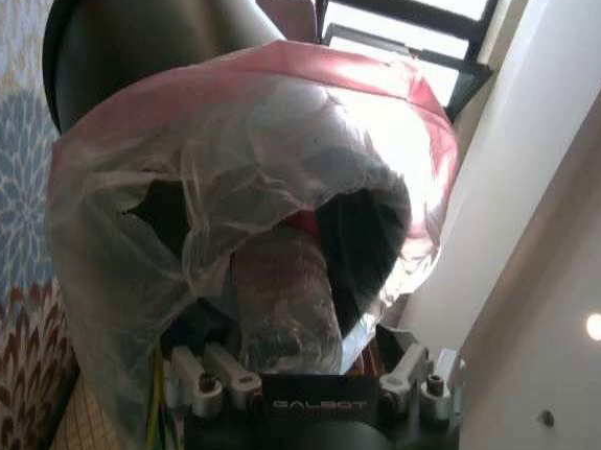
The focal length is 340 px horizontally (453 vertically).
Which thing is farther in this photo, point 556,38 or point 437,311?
point 437,311

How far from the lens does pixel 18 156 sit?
620mm

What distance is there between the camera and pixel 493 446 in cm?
246.8

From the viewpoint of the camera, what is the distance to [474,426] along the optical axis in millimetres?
2665

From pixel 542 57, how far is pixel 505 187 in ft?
2.110

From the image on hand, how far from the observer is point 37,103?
659 millimetres

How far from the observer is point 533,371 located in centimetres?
222.7

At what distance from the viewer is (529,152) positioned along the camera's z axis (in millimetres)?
2203

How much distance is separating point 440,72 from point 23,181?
112.68 inches

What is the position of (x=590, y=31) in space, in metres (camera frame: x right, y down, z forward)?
(1.580, -0.792, 1.895)

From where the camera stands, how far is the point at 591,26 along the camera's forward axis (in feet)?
6.205

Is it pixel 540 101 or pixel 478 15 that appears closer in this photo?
pixel 540 101

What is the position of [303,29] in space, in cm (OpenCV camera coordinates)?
(1.9, -105.5, 243.8)

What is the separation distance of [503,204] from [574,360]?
814 millimetres

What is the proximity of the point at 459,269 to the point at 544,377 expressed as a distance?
0.799m

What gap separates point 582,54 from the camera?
6.300ft

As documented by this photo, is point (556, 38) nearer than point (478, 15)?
Yes
